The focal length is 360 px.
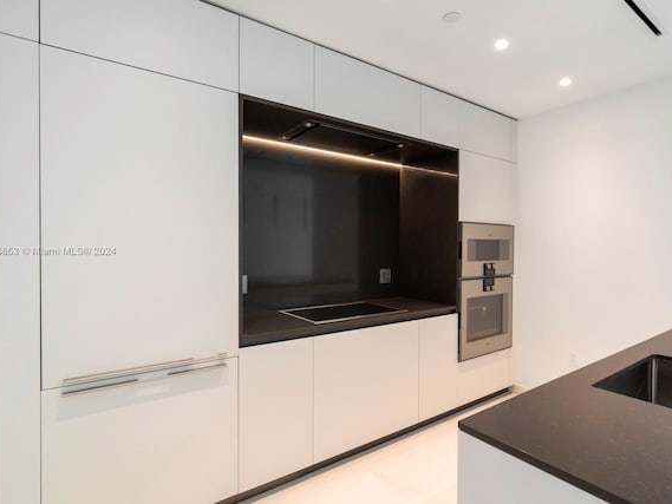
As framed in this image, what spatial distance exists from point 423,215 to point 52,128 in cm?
241

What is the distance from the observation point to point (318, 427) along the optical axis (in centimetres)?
202

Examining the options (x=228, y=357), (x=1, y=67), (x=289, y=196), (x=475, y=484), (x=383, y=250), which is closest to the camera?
(x=475, y=484)

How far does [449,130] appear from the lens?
2.67 metres

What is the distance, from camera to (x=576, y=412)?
89 centimetres

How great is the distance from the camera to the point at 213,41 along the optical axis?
5.48ft

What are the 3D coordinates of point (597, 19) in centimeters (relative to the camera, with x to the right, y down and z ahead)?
(129, -115, 177)

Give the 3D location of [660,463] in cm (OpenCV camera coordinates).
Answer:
(62, 40, 68)

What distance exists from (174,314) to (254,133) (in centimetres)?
127

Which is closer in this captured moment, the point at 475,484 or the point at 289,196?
the point at 475,484

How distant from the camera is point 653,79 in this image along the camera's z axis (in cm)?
243

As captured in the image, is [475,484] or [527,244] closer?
[475,484]

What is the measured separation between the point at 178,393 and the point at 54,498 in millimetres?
521

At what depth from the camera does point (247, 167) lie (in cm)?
236

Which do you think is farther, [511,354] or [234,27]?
[511,354]

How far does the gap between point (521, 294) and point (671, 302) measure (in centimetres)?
99

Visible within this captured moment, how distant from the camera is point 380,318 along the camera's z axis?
2.28 m

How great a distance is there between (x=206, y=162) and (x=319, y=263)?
1.26 m

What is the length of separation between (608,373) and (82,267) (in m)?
1.90

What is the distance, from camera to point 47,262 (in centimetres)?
134

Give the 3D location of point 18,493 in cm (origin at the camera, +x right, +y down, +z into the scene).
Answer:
(-113, 86, 131)

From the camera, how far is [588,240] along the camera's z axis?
9.05 feet

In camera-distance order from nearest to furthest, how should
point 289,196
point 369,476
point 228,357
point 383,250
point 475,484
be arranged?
1. point 475,484
2. point 228,357
3. point 369,476
4. point 289,196
5. point 383,250
